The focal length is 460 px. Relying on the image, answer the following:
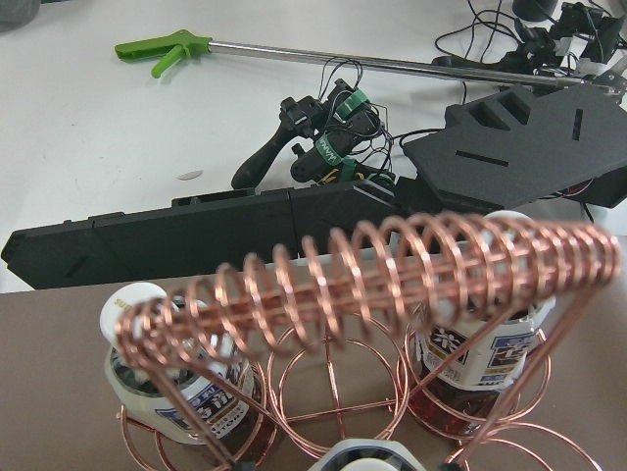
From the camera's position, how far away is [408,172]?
0.620 metres

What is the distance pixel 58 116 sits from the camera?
719mm

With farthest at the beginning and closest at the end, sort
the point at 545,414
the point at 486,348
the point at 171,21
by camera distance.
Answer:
the point at 171,21, the point at 545,414, the point at 486,348

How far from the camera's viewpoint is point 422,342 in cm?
27.6

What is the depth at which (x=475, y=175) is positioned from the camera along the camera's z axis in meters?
0.461

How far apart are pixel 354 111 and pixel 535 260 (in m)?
0.509

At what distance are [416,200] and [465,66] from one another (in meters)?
0.301

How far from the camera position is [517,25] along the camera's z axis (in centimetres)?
65.8

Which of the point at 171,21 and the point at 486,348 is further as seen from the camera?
the point at 171,21

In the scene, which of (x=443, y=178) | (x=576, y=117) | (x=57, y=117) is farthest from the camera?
(x=57, y=117)

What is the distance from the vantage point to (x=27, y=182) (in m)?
0.651

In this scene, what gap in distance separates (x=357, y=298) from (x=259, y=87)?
0.705 meters

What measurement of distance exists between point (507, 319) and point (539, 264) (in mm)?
148

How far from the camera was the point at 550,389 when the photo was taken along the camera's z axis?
0.375 metres

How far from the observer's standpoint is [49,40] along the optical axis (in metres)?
0.816

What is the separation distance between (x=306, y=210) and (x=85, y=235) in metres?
0.211

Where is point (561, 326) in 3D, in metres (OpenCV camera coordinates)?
(0.083, 0.029, 0.152)

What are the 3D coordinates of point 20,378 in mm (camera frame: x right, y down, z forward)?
(-259, 123, 400)

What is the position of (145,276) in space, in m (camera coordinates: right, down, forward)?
(-0.184, 0.042, 0.497)

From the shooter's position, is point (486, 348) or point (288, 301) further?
point (486, 348)

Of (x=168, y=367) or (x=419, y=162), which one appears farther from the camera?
(x=419, y=162)

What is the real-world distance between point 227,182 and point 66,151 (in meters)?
0.259

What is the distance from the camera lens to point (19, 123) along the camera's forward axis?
71.5cm
